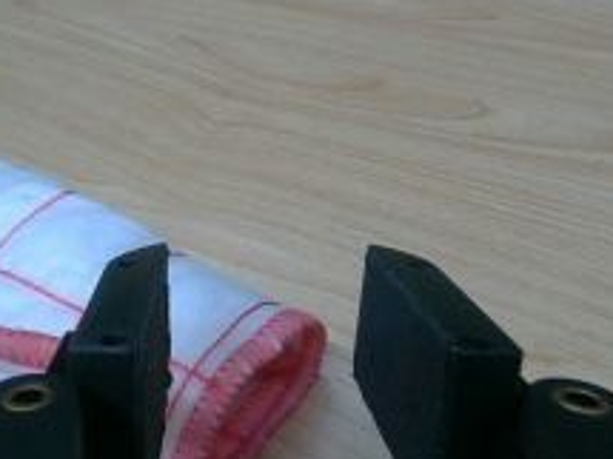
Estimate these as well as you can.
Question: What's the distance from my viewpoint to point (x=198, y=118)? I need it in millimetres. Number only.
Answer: 248

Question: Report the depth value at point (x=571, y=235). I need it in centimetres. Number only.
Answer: 20.0

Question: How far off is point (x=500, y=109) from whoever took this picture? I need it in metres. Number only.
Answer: 0.242

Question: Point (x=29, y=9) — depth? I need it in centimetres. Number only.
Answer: 32.2

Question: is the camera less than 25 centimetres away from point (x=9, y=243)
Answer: yes

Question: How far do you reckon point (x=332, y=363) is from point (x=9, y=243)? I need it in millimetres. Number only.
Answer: 99

